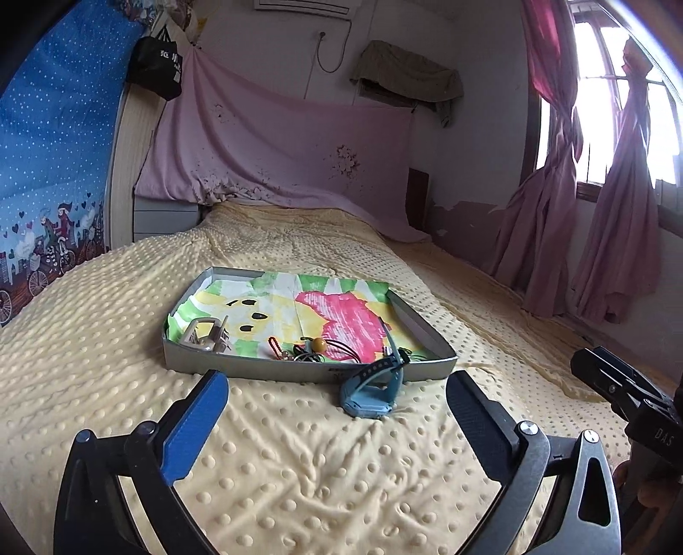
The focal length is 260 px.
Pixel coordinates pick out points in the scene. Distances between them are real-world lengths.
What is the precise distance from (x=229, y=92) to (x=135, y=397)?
1.848 meters

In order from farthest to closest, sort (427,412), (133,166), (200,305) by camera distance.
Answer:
1. (133,166)
2. (200,305)
3. (427,412)

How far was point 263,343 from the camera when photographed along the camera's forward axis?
1.009 ft

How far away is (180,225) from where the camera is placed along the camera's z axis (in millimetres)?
1186

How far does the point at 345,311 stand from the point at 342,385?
19.9cm

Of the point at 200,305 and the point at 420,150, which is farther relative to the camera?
the point at 420,150

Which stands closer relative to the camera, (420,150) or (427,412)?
(427,412)

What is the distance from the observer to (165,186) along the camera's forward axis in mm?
1075

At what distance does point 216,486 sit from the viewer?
136 mm

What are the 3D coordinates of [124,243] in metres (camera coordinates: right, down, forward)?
(-1.166, -0.293, 1.066)

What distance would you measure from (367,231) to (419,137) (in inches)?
41.03

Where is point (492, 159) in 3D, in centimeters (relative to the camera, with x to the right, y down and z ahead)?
(88.4, -78.6, 116.0)

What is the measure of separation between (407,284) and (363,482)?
550 millimetres

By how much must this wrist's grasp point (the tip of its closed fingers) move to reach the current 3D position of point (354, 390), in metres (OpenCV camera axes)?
(0.017, 0.057, 0.116)

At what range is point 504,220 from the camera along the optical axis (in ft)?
3.311

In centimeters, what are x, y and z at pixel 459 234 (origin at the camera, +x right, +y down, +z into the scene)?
(76.6, -39.4, 148.9)

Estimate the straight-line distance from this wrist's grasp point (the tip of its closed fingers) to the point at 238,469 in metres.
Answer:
0.120

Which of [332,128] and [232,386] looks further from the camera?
[332,128]

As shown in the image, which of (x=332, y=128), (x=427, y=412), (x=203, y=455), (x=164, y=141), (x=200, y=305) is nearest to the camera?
(x=203, y=455)

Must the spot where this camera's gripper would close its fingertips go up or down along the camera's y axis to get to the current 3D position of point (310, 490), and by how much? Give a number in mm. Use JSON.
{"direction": "down", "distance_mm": 108}

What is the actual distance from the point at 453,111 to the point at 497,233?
1.105m

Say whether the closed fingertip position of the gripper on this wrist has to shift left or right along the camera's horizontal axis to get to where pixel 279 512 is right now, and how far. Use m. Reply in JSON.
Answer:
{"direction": "left", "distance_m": 0.040}

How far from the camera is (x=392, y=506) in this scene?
14.8cm

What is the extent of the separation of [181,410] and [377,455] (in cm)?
17.8

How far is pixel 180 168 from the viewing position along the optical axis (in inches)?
43.50

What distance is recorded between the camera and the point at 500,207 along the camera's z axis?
113.2 cm

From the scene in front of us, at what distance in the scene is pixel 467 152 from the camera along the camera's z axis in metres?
1.369
